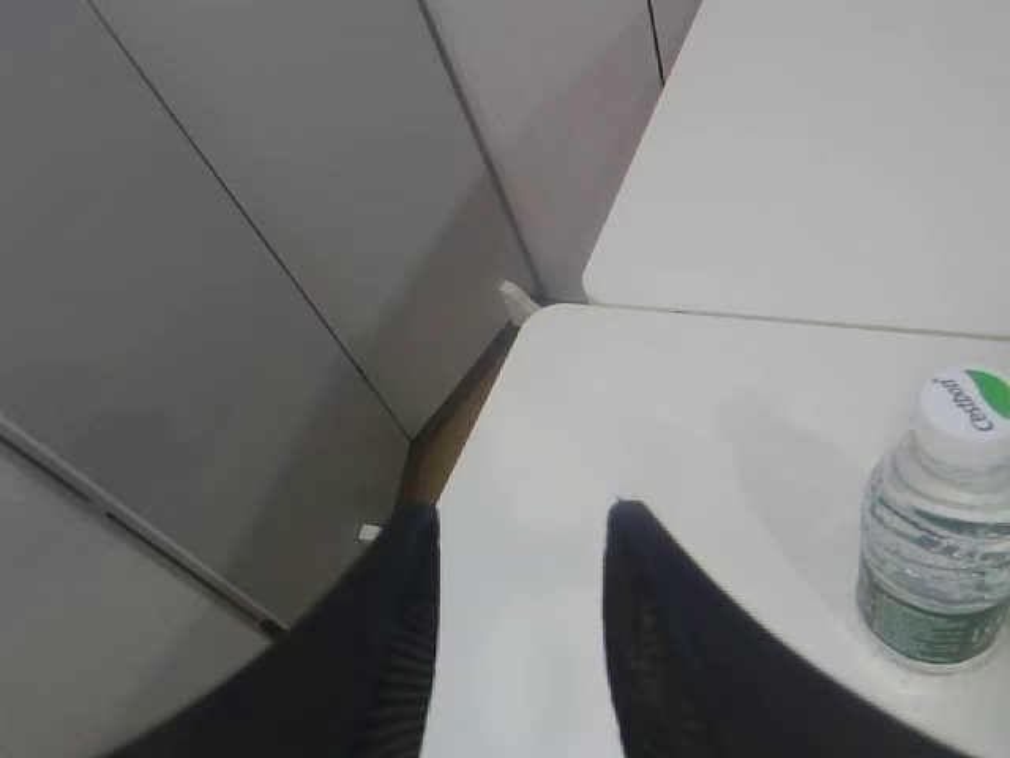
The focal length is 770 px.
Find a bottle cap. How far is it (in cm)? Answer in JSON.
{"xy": [963, 414], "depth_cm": 24.6}
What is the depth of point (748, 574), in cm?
41.3
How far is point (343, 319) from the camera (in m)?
1.19
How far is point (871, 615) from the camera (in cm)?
33.9
